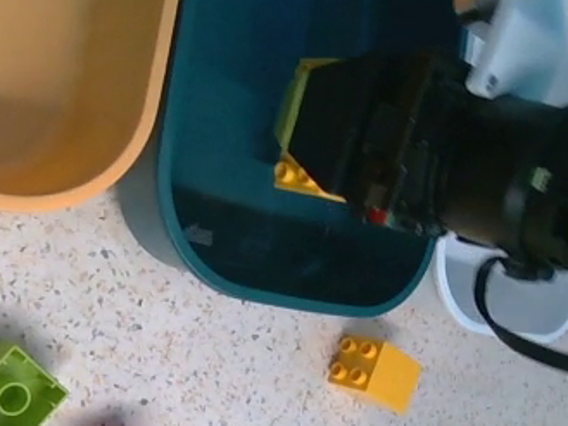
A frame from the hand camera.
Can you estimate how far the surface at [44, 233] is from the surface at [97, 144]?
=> My estimate is 5.7 cm.
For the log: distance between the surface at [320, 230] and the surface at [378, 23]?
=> Estimated: 12.4 cm.
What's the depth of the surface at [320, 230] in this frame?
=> Roughly 38.1 cm from the viewpoint.
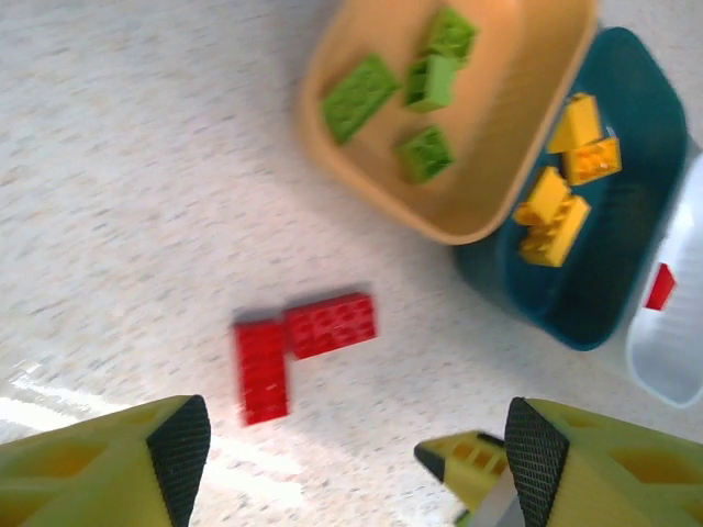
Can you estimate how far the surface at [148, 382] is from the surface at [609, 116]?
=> My estimate is 46.1 cm.
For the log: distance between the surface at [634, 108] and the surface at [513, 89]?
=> Estimated: 13.8 cm.
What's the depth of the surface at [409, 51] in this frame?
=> Roughly 31.8 cm from the viewpoint.
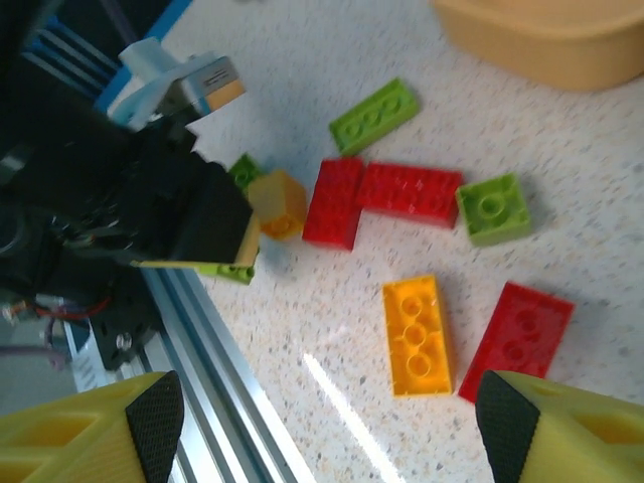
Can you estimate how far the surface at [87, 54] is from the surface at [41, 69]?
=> My estimate is 47.0 cm.
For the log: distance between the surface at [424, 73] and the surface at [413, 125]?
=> Estimated: 4.3 cm.
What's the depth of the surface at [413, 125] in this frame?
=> Roughly 28.3 cm from the viewpoint.
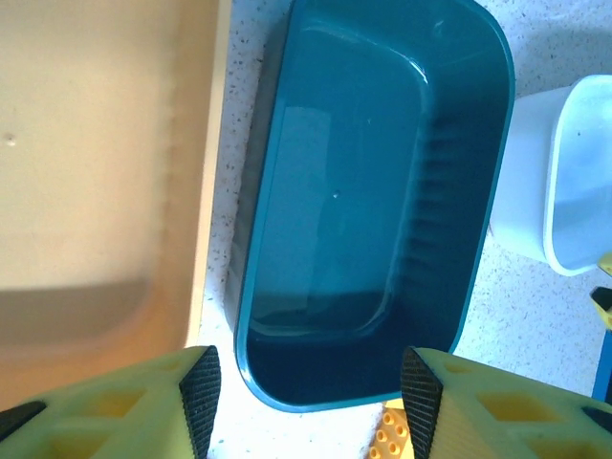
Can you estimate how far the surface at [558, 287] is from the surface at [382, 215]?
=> My estimate is 29.4 cm.
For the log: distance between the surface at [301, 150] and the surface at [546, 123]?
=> Estimated: 19.8 cm.
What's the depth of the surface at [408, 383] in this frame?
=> Roughly 8.7 cm from the viewpoint.
